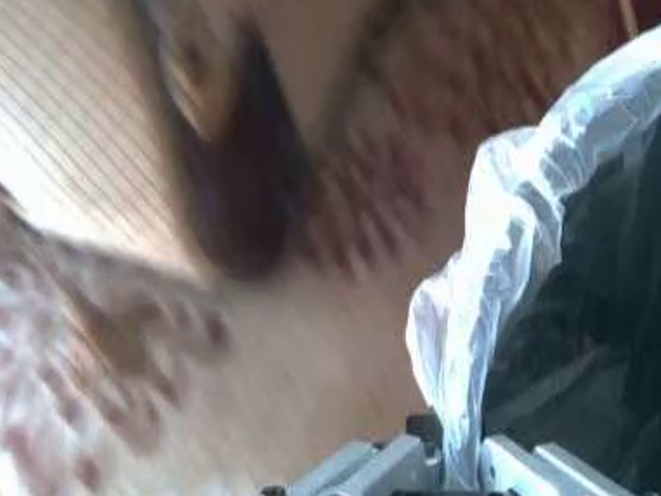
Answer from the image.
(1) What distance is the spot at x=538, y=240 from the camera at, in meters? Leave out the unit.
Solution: 0.152
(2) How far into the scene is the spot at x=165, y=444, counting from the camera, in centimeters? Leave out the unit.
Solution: 67.9
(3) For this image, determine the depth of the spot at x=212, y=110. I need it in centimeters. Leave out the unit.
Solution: 57.9
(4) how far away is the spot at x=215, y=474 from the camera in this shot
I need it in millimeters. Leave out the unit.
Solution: 642
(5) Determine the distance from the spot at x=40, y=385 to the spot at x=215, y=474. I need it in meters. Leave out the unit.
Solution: 0.270
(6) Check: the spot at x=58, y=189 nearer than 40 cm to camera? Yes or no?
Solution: No.
